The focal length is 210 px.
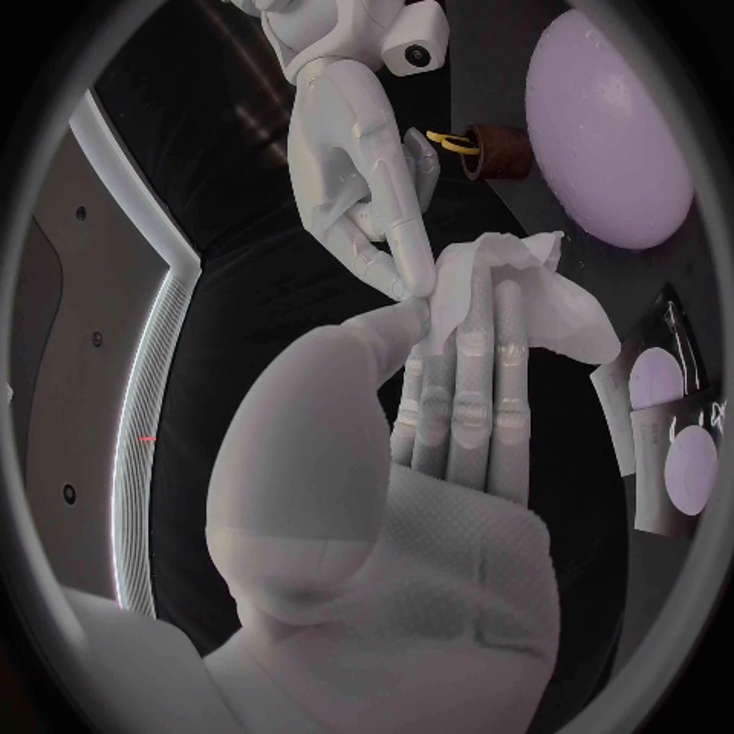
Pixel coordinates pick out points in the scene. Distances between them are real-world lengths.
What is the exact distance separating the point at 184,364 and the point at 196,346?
13.1 cm

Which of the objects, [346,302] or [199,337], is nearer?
[346,302]

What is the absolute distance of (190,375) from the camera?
0.882 meters

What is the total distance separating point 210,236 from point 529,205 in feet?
5.529

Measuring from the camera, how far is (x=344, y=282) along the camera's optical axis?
752 mm

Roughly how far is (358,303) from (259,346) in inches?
16.95

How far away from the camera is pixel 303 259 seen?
867mm

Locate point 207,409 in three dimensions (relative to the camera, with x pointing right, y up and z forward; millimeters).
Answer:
(-726, -148, 767)

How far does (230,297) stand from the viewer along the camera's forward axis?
96.6 cm

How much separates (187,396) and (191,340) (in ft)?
1.011

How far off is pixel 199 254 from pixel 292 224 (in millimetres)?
856

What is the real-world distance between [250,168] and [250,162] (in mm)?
30

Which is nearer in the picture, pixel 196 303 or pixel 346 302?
pixel 346 302

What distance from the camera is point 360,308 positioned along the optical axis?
693mm

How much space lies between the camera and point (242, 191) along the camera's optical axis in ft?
3.042

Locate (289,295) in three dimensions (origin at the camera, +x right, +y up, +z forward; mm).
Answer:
(-329, 242, 816)

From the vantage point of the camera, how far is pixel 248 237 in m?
1.083

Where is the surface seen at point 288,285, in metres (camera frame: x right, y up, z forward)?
(-0.349, 0.289, 0.841)

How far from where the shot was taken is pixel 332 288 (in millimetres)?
760

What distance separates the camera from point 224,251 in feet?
3.778
